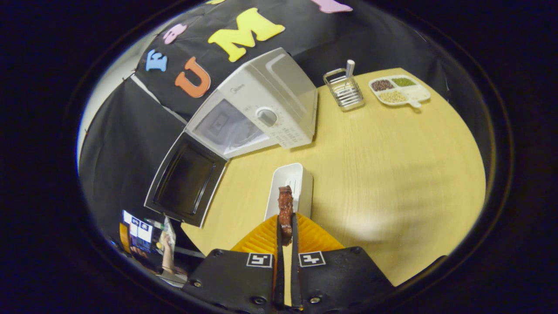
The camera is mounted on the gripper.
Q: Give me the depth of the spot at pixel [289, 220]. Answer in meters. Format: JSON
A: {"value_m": 0.123}
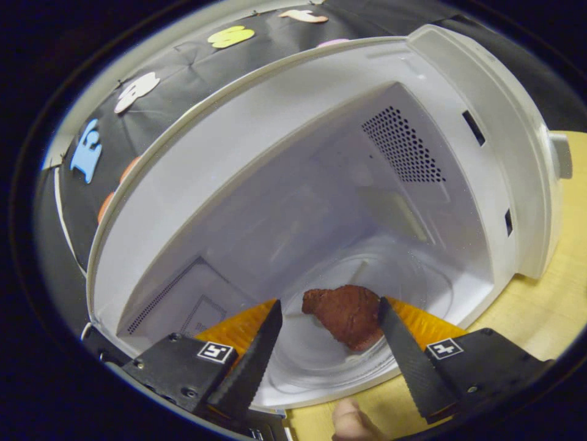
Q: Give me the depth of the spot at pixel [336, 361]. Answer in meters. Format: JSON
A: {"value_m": 0.150}
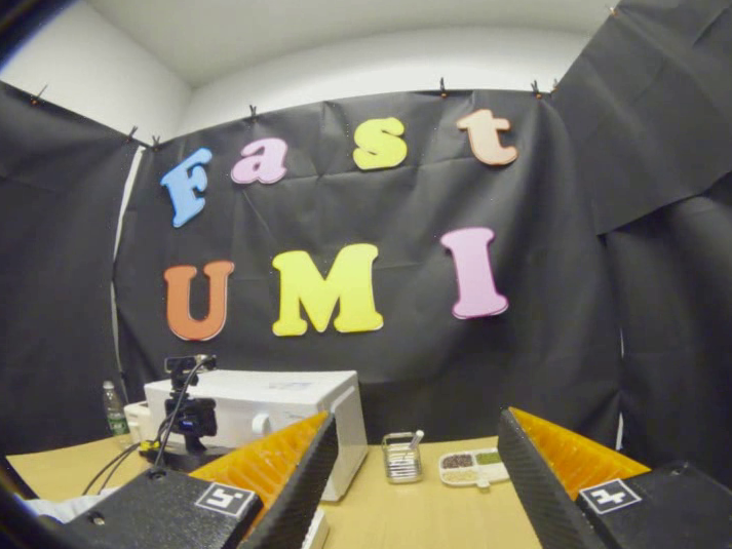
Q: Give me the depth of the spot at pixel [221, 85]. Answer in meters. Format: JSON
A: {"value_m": 1.926}
